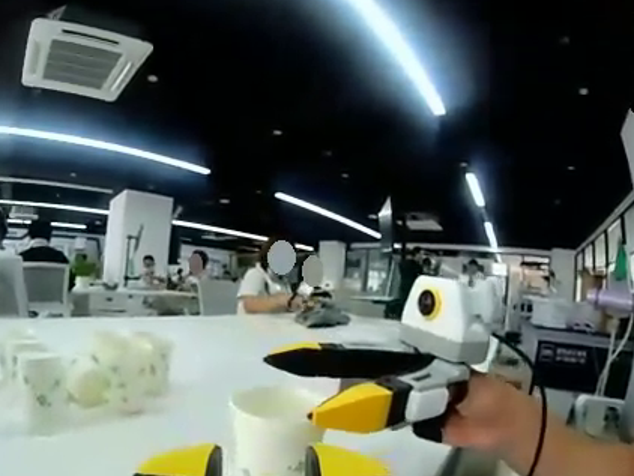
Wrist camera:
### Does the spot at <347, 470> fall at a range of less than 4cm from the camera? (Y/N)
N

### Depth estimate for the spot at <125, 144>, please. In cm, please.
329.3cm

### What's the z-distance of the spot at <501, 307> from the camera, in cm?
23.8cm

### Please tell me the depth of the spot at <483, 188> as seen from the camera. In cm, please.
423.8cm

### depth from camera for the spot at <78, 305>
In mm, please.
1978mm

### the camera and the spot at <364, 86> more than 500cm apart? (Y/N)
N

